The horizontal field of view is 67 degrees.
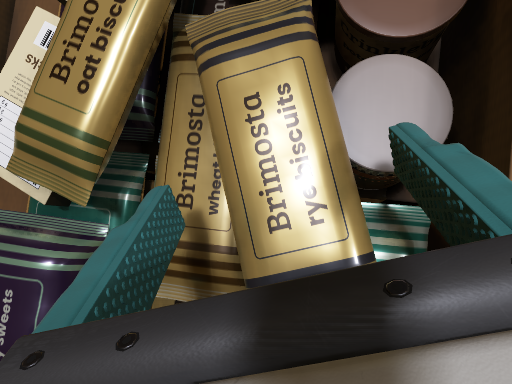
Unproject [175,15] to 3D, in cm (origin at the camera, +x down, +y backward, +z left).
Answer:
(-12.6, -27.7, 5.8)

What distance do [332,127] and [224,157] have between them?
61 millimetres

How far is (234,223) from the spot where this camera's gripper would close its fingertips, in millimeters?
43

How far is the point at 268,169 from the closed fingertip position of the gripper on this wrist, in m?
0.022

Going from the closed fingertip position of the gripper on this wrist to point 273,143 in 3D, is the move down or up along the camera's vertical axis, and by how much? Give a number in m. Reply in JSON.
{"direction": "up", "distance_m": 0.020}

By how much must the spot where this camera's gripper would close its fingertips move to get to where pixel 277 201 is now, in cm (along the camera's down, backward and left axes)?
(1.1, -1.8, 0.0)

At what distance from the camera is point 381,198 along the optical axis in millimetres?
321

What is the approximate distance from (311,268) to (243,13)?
15.5 centimetres

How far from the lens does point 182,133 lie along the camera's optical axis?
0.837 ft

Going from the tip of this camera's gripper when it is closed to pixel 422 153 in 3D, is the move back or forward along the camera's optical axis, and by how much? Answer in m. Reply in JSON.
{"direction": "back", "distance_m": 0.048}

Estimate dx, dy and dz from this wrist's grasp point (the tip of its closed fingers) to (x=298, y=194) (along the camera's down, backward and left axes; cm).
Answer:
(0.7, -1.7, -1.1)

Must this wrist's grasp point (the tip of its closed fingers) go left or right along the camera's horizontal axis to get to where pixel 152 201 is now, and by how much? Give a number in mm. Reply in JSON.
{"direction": "left", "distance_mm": 58}

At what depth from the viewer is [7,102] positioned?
0.929 ft

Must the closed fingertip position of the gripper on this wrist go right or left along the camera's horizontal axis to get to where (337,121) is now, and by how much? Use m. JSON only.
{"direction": "right", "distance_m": 0.033}

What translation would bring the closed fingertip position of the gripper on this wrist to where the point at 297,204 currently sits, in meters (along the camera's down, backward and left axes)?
(0.013, -0.017, -0.010)

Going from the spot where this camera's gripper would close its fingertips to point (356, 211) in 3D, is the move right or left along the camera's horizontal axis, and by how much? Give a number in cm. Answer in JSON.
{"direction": "right", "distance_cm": 4.1}

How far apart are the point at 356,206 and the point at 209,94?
0.335 feet

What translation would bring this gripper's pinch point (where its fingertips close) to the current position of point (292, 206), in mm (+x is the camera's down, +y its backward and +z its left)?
(14, -17, -8)

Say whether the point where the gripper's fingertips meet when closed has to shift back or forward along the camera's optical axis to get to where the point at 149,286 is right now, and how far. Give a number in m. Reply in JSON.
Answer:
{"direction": "back", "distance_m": 0.042}

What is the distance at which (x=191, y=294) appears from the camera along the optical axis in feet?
0.847
